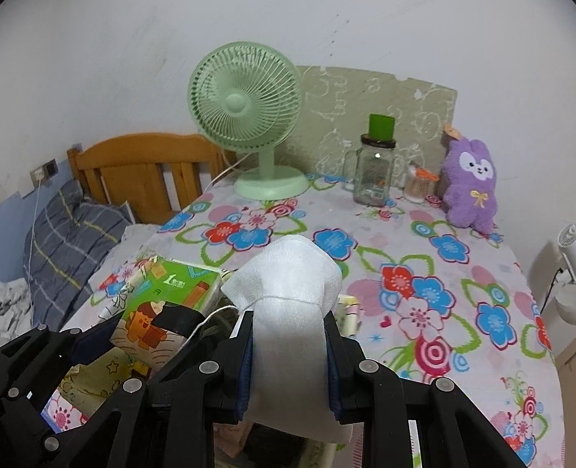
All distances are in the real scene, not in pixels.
Q1. Between pixel (432, 113) and pixel (293, 373), what's the distance? Roughly is fine. Spell it out.
A1. sixty-two centimetres

Q2. Who is nearer to the camera, pixel (368, 101) or pixel (315, 418)?
A2. pixel (315, 418)

Q3. Give me the range from the camera to pixel (483, 287). Roughly is fine. Spell it out.
A3. thirty-one centimetres

Q4. distance camera pixel (432, 113)
Roughly is fine. Spell it out.
A4. forty-eight centimetres

Q5. Is pixel (366, 283) in front of pixel (306, 303), as seen from the camera? Write 1 for yes and 0 for no.
A5. 0

